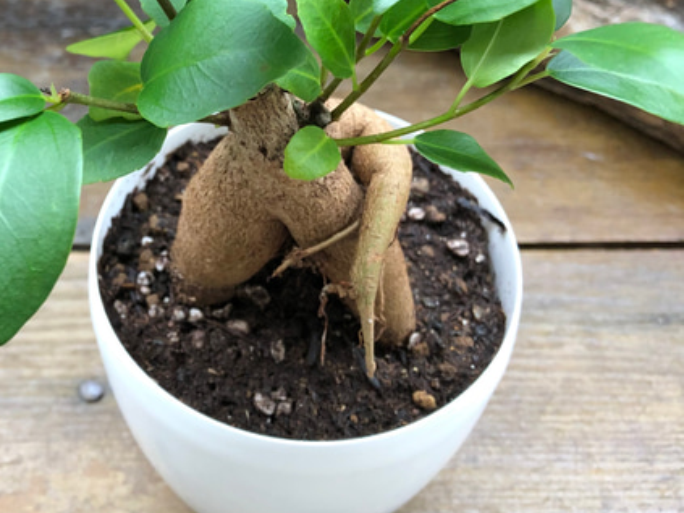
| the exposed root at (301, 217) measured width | 5.9 centimeters |
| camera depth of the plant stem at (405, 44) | 30.9 centimeters |
